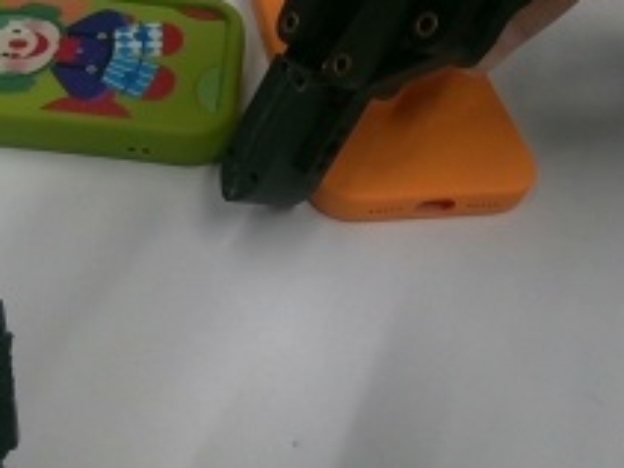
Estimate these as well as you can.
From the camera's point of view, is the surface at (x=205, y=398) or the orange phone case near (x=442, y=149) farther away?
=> the orange phone case near (x=442, y=149)
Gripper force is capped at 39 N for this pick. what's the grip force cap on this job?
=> The grip force is capped at 39 N.
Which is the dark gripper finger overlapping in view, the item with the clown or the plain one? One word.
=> Plain
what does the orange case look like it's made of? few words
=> Matte silicone or soft plastic
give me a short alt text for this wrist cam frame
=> Dark gripper over two colorful phone cases
